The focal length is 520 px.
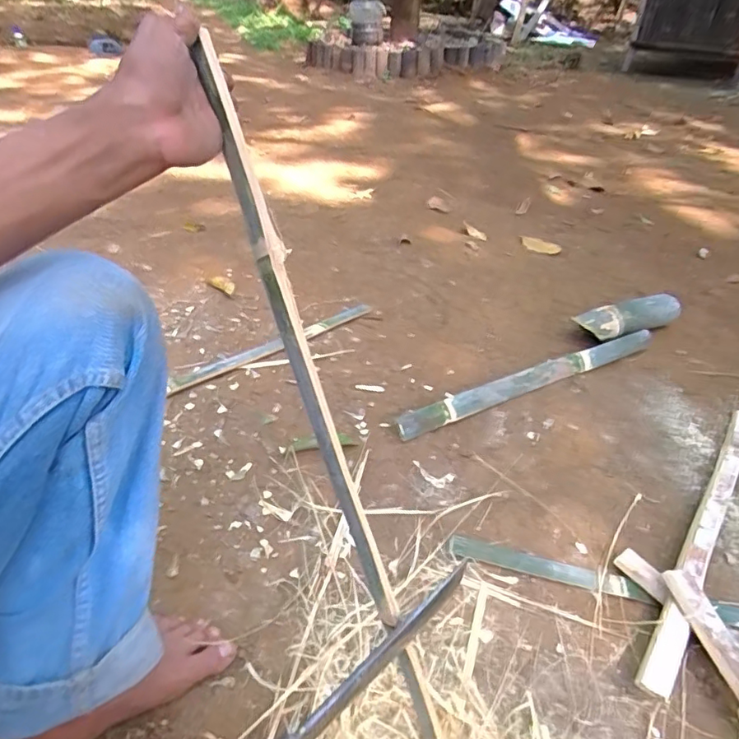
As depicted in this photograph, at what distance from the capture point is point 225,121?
413 mm

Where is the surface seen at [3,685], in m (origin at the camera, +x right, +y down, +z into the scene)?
(-0.295, 0.255, 0.422)

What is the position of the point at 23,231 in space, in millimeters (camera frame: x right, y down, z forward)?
(-225, -90, 340)

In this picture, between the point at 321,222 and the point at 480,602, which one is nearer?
the point at 480,602

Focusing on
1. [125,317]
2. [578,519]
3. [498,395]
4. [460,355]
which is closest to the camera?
[125,317]

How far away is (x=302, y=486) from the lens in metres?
0.77

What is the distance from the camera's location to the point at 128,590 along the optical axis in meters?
0.47

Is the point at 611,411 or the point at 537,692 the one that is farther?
the point at 611,411

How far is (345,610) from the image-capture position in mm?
630

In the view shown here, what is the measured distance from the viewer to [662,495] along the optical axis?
2.726 feet

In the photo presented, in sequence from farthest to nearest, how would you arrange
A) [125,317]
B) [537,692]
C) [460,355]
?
[460,355] → [537,692] → [125,317]

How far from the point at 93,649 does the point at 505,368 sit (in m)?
0.83

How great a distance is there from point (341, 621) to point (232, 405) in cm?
43.0

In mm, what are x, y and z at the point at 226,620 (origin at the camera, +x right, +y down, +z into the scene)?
(-167, 295, 614)

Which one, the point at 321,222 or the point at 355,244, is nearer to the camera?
the point at 355,244

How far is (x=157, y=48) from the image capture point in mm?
344

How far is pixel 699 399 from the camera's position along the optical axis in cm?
105.4

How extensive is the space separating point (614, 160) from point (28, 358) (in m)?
2.54

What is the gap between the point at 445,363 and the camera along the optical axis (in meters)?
1.09

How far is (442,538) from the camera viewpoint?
72.3 centimetres

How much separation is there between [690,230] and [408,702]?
1.78 m

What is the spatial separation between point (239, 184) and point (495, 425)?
2.156 feet

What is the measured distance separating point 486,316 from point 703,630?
78.5 cm
